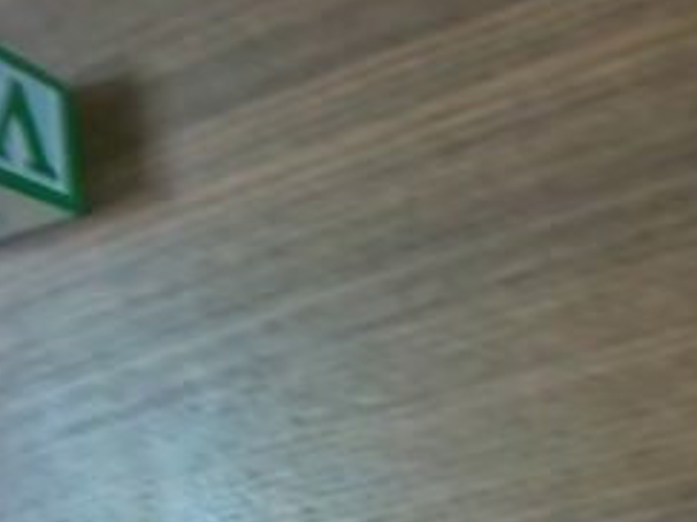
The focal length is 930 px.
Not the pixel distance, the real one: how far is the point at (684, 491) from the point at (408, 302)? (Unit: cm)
approximately 5.9 centimetres
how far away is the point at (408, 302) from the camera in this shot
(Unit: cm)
approximately 16.9 centimetres
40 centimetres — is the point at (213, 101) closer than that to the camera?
yep
